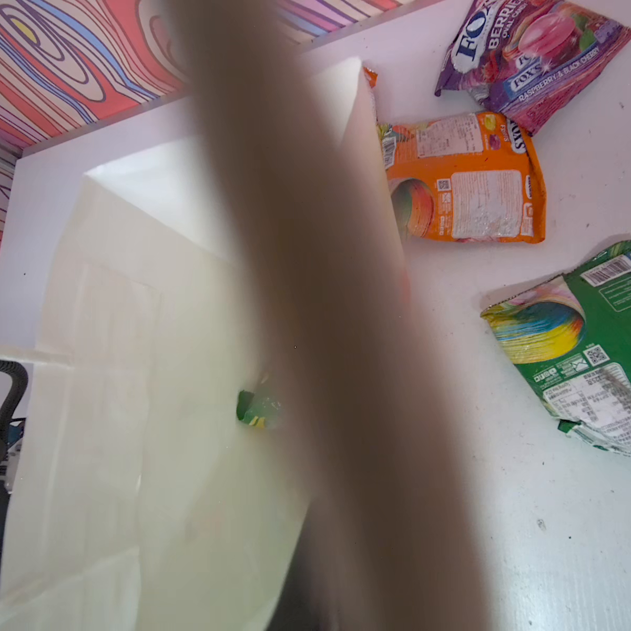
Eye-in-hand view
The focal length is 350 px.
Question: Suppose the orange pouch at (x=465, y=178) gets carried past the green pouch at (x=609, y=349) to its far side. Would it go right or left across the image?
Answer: right

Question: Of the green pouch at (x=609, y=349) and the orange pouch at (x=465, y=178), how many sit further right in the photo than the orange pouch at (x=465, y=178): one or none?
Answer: one

